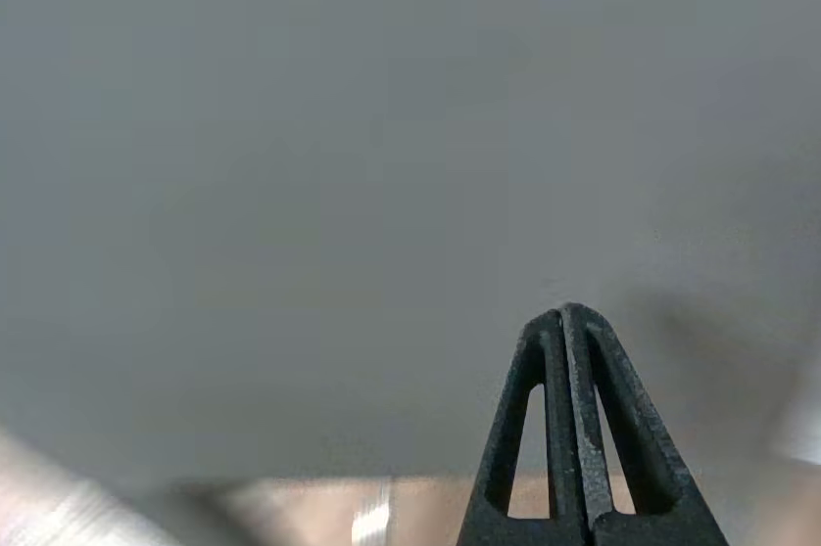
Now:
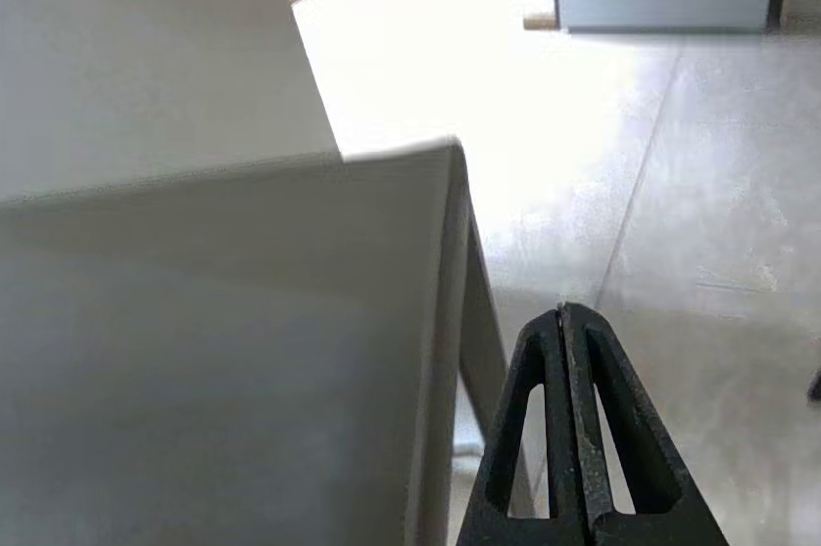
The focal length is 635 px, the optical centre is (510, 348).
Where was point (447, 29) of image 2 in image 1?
out of view
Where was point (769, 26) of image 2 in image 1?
out of view
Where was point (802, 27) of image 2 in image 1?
out of view
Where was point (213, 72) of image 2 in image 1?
out of view
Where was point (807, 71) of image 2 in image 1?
out of view
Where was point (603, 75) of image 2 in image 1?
out of view
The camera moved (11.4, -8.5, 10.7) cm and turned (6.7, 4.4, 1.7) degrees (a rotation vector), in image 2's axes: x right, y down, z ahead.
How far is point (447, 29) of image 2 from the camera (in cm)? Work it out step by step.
Match in image 1: out of view, so can't triangulate
Depth by eye ~ 211.5 cm
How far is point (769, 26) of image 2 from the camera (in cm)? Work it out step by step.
Match in image 1: out of view, so can't triangulate
Depth by eye ~ 183.3 cm
